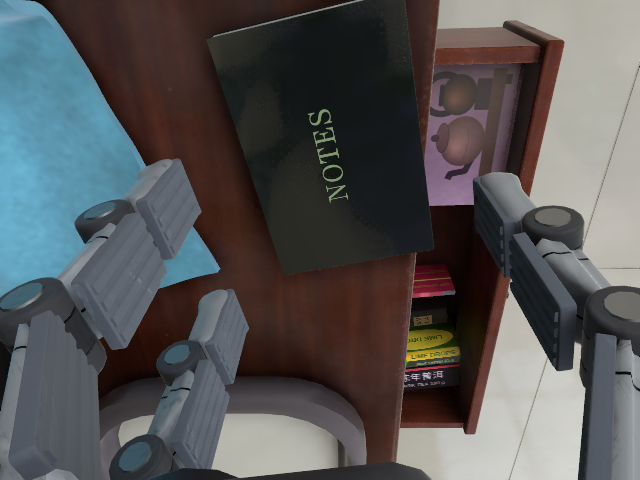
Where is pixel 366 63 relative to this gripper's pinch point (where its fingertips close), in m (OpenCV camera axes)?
(0.010, -0.067, 0.018)

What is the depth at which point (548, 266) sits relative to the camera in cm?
11.0

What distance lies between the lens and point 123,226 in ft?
0.385

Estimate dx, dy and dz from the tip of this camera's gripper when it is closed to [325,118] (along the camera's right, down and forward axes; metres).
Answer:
(-0.005, -0.050, 0.029)

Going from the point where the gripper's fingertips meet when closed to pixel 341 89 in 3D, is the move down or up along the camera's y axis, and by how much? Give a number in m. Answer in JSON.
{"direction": "up", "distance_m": 0.060}

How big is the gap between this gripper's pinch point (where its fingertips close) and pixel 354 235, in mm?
58

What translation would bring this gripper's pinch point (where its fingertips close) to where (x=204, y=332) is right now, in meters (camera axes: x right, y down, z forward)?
(-0.046, 0.028, 0.007)

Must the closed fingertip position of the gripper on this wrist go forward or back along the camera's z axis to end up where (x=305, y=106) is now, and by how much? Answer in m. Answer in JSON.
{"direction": "forward", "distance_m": 0.027}

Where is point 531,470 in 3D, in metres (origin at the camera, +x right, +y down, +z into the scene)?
(0.439, 0.479, 0.989)

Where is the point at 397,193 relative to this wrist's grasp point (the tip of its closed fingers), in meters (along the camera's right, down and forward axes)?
(0.025, -0.023, 0.045)

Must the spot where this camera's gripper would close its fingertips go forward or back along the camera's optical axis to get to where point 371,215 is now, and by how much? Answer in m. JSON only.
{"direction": "forward", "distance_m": 0.051}

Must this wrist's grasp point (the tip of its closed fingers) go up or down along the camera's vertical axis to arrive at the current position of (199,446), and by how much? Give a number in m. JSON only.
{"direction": "down", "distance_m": 0.054}

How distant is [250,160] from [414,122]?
66 mm

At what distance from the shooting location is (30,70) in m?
0.182

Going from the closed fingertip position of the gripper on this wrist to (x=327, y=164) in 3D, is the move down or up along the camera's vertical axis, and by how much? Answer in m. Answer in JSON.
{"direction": "up", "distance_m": 0.034}

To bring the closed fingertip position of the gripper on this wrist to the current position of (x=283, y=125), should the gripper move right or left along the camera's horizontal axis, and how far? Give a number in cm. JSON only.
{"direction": "left", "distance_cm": 2.1}

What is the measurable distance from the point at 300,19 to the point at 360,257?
0.102 meters

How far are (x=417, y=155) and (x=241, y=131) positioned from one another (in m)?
0.070

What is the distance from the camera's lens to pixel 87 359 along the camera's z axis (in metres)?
0.101

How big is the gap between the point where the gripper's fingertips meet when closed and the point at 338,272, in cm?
8.2
